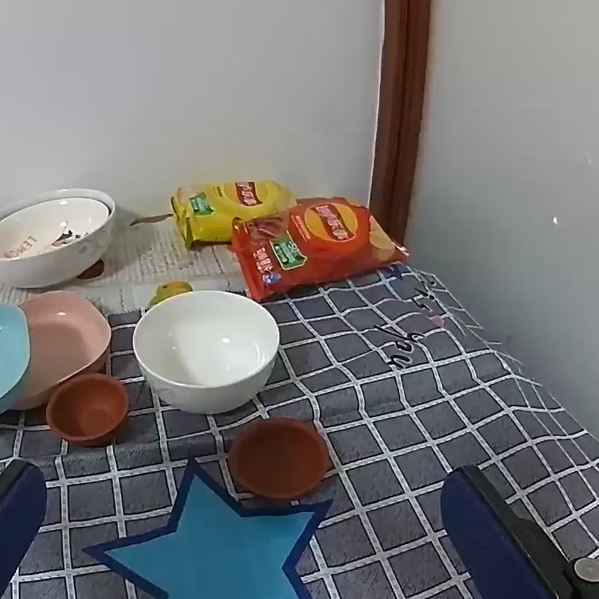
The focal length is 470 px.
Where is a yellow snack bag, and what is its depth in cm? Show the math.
Position in the image: (231, 208)
Endpoints: (174, 220), (295, 201)
Size in pixels = sqrt((295 - 174)^2 + (220 - 201)^2) = 122 px
Actual size ≈ 16.9 cm
Distance = focal length * actual size / size in pixels = 470 * 16.9 / 122 = 65.1 cm
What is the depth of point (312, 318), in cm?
50.3
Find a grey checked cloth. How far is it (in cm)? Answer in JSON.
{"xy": [424, 424], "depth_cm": 38.3}
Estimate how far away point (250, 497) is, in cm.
33.4
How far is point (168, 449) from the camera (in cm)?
35.4
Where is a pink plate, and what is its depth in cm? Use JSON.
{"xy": [72, 333], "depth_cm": 47.0}
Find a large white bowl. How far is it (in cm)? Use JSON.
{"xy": [43, 238], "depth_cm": 61.7}
